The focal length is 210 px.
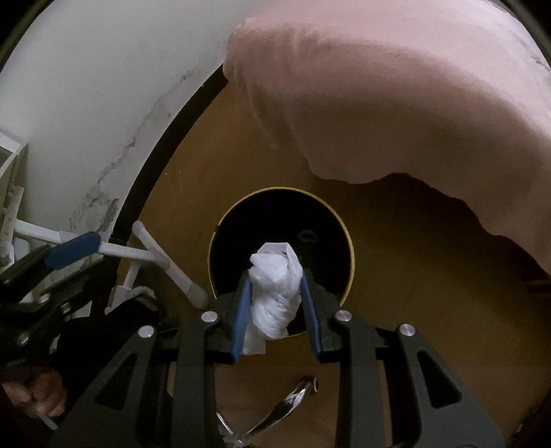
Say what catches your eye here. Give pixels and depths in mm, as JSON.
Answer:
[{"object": "pink bedcover", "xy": [413, 103], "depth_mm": 153}, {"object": "rack", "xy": [152, 248], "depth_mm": 663}, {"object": "floor", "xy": [396, 293], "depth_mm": 438}, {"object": "bin", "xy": [348, 241], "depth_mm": 284}, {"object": "shiny chrome leg", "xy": [289, 403], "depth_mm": 377}]

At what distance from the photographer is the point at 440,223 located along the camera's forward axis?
0.431 m

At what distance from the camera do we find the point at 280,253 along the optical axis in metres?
0.111

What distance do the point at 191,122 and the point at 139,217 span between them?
48.2 centimetres

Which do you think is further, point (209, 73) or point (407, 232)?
point (209, 73)

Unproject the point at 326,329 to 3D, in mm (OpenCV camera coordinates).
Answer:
(18, 38, 70)

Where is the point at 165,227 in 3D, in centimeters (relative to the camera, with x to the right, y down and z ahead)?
(-42.4, 0.4, 72.2)

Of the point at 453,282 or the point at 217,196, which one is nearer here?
the point at 453,282

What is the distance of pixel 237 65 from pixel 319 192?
1.257ft

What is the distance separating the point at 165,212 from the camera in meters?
0.739

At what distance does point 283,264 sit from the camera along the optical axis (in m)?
0.104

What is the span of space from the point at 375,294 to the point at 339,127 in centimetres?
39.7

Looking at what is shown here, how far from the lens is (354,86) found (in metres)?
0.178

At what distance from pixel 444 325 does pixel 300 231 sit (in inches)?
18.13

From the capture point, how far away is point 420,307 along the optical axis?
408mm

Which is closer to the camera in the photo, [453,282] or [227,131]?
[453,282]

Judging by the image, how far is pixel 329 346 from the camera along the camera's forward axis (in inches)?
2.47

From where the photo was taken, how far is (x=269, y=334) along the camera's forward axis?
4.65 inches
